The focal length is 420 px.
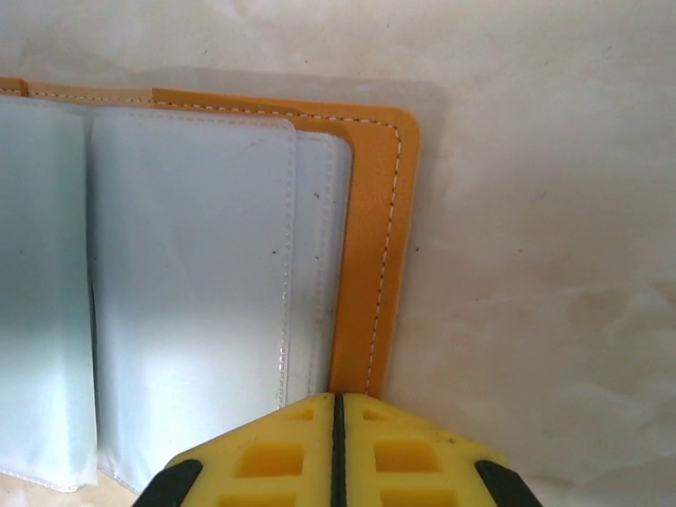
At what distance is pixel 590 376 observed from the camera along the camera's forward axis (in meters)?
0.079

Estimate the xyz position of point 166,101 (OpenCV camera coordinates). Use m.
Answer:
(-0.039, -0.036, 0.095)

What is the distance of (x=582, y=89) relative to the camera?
0.071 metres

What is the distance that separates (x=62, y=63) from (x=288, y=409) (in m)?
0.103

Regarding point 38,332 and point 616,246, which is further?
point 38,332

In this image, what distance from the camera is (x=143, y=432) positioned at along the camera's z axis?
10.1 cm

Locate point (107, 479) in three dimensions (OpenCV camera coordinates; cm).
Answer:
(-7.1, 6.8, 12.7)

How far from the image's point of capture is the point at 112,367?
99 millimetres

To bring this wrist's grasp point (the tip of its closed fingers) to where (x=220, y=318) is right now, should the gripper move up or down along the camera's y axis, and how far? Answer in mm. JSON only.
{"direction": "up", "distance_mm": 22}

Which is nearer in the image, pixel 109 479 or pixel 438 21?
pixel 438 21

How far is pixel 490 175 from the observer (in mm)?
78

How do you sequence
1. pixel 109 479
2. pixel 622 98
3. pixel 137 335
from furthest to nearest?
1. pixel 109 479
2. pixel 137 335
3. pixel 622 98

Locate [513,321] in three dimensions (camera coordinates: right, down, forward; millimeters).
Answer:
(35, 13, 82)

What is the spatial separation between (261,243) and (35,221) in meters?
0.051

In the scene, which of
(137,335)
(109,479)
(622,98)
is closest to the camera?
(622,98)

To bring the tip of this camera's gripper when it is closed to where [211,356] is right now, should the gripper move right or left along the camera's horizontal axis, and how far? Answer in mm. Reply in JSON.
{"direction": "left", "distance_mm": 28}

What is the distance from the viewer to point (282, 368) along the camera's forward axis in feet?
0.292

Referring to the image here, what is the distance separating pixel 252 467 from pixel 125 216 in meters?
0.058

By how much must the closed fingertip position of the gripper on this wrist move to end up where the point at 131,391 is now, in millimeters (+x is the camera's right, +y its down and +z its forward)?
(-50, -3, 6)

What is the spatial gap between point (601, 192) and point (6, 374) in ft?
0.446

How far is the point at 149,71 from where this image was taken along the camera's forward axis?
0.098 meters

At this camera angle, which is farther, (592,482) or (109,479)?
(109,479)

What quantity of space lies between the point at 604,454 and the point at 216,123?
0.328 ft

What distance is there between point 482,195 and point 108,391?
3.87 inches

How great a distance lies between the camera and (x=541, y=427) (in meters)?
0.083

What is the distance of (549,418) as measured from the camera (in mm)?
83

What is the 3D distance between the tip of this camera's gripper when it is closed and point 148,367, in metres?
0.046
